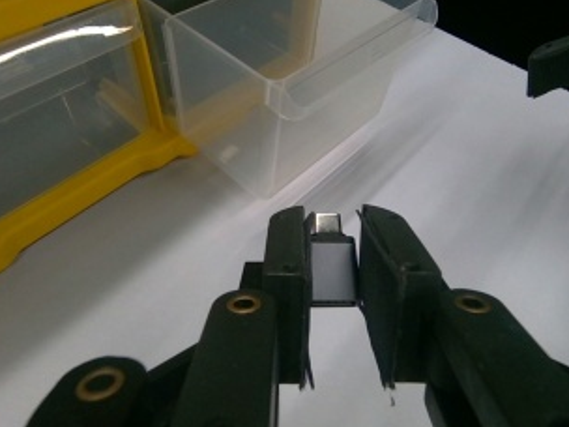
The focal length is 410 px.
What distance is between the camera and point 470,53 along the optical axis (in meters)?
0.369

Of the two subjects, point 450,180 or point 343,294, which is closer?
point 343,294

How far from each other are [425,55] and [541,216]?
18.0cm

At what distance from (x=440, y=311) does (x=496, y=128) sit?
289 mm

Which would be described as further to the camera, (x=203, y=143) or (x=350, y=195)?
(x=350, y=195)

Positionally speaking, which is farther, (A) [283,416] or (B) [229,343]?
(A) [283,416]

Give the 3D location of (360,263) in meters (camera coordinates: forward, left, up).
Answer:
(0.093, -0.018, -0.011)

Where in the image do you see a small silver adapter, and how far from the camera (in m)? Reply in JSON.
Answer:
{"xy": [330, 265], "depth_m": 0.091}

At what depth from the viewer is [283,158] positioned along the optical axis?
0.199 m

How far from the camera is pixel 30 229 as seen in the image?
0.206 m

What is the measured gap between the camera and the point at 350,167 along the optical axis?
273mm

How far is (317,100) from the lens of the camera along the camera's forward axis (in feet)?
0.541

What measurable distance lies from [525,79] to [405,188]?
185 mm

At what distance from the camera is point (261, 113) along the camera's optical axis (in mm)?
171

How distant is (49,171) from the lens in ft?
0.682

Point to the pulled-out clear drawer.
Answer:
(296, 77)

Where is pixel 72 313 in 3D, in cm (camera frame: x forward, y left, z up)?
(20.1, 10.5, -5.0)

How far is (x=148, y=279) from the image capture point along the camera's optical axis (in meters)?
0.215

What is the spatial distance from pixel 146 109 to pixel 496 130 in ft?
0.830
